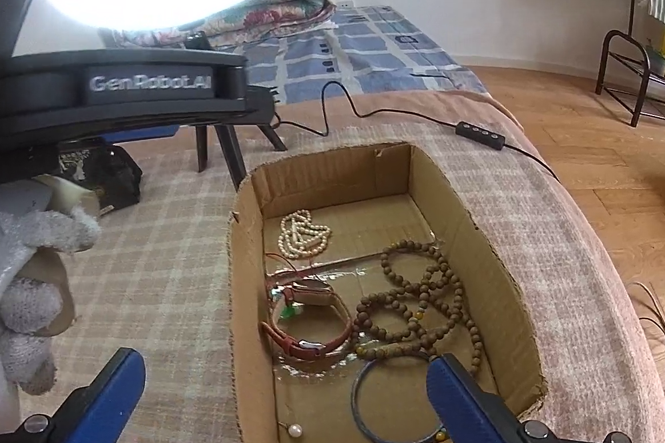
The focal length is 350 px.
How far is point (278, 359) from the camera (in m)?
0.25
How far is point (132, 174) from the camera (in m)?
0.44
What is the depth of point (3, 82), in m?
0.05
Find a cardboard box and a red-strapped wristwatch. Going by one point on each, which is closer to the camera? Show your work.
Cardboard box: at (376, 195), depth ≈ 34.4 cm
Red-strapped wristwatch: at (309, 290), depth ≈ 25.8 cm
Comparison: 25.8 < 34.4
Answer: red-strapped wristwatch
